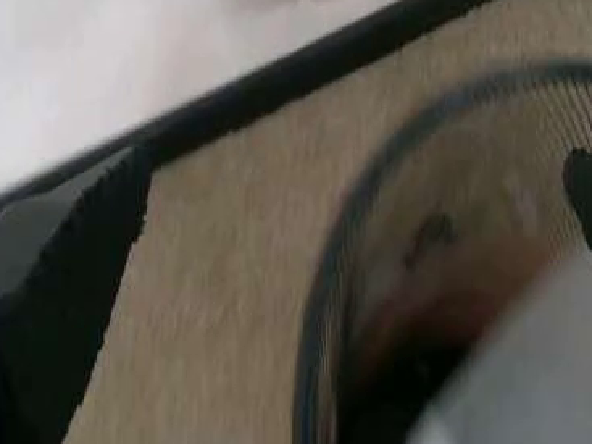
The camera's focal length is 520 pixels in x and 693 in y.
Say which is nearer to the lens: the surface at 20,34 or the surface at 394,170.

surface at 394,170

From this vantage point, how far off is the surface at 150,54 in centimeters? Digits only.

39.3

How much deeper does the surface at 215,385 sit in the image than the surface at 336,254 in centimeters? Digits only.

22.8

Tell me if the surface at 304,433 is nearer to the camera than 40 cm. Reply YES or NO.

YES

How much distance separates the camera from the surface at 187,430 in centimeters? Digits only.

42.3

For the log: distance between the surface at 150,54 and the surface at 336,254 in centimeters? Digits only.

24.8

